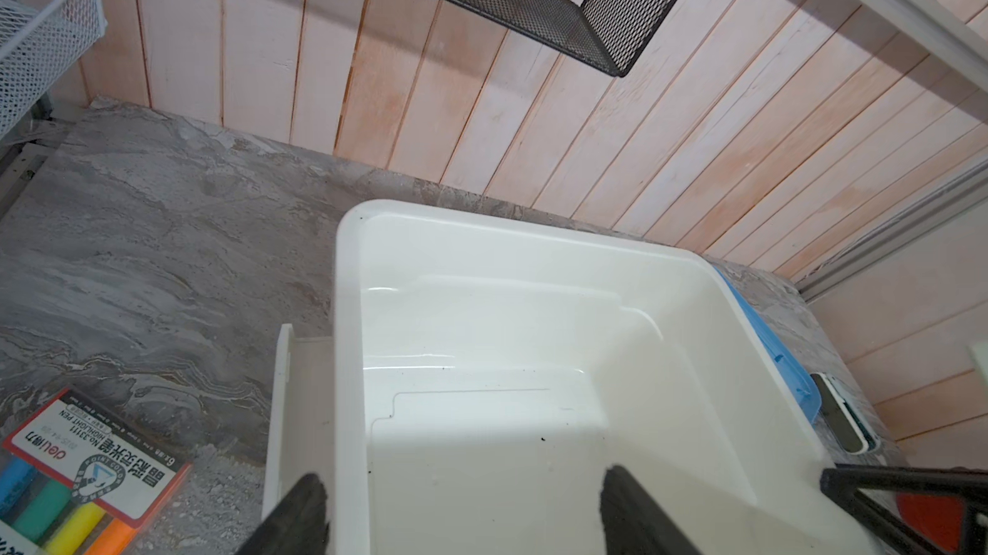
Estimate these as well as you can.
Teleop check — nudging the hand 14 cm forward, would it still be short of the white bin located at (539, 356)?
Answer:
yep
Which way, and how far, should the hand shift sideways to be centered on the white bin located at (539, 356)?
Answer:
7.6 cm right
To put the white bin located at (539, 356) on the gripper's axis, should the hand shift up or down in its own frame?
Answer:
down
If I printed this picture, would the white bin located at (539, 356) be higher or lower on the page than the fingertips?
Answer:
higher
